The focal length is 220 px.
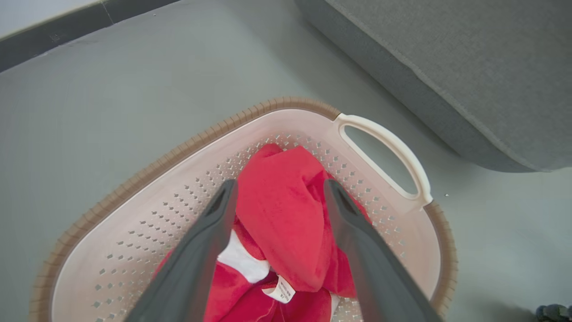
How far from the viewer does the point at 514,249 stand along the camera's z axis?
1.241 ft

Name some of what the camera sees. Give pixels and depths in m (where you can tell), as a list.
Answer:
- basket (178, 150): 0.185 m
- smooth looped handle (389, 152)
- small white label (281, 289): 0.214 m
- clothing (281, 223): 0.193 m

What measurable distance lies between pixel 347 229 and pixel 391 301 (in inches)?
1.08

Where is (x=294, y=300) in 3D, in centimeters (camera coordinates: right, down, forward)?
(1.0, 15.4, 25.4)

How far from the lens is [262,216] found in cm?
19.5

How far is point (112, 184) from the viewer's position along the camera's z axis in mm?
329

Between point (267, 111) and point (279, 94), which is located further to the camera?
point (279, 94)

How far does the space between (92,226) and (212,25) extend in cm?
49.1

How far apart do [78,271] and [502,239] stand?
61.1cm

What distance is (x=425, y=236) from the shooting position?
203 millimetres

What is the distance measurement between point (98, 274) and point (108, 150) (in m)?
0.24

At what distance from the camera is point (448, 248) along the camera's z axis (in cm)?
18.2

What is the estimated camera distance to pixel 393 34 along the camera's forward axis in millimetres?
313

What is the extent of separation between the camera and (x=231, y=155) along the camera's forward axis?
240mm

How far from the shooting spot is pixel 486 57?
24.6cm

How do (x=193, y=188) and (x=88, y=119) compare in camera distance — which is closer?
(x=193, y=188)

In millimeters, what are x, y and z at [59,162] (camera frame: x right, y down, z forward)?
(-364, -13, 329)

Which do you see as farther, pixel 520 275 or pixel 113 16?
pixel 113 16
